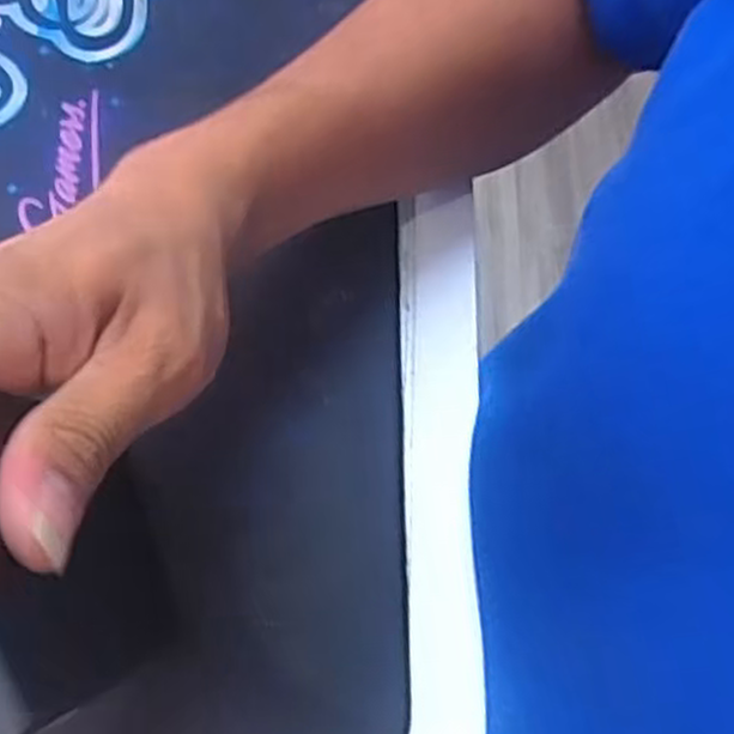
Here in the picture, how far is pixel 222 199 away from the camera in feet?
0.922

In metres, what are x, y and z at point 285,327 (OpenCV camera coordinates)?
(-0.034, -0.017, 0.375)

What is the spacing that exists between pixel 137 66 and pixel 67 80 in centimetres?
3.4

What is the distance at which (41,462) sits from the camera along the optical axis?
208mm

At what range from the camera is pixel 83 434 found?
21.9cm

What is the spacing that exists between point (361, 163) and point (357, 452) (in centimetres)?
10.5

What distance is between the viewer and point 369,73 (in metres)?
0.326

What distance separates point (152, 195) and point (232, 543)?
4.95 inches

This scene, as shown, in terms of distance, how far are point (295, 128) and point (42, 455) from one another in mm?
146

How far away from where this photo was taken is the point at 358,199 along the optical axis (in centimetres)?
35.2

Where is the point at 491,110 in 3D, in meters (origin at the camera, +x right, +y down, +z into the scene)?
(0.048, -0.103, 0.375)

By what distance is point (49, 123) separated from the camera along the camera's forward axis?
16.12 inches

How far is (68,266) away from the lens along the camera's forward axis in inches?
9.01

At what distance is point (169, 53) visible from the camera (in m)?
0.441

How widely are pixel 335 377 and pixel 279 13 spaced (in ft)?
0.668

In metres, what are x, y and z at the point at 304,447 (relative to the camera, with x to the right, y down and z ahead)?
(-0.024, 0.027, 0.352)

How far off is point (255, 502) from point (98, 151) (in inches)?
6.96

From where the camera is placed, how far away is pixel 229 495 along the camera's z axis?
33.6 centimetres
